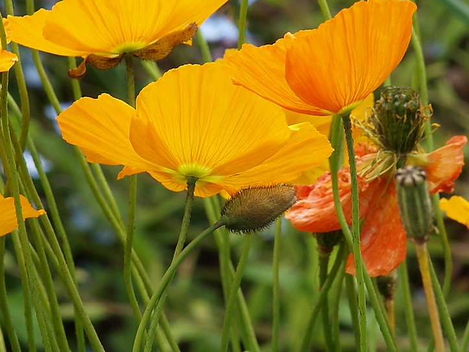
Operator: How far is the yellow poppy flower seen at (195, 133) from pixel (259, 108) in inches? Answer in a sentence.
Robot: The segment joining the yellow poppy flower seen at (195, 133) and pixel (259, 108) has a length of 0.7 inches.
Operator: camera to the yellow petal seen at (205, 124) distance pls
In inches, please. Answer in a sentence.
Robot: Seen from the camera, the yellow petal seen at (205, 124) lies at a depth of 12.0 inches.
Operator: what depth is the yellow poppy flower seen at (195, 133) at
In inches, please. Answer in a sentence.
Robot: The estimated depth of the yellow poppy flower seen at (195, 133) from the camera is 12.1 inches.
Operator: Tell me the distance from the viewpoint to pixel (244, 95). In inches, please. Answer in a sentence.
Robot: Relative to the camera, pixel (244, 95) sits at a depth of 11.9 inches.
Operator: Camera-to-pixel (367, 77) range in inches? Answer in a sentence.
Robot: Pixel (367, 77) appears at a camera distance of 11.6 inches.
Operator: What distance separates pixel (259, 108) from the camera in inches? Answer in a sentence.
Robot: From the look of it, pixel (259, 108) is 11.8 inches from the camera.
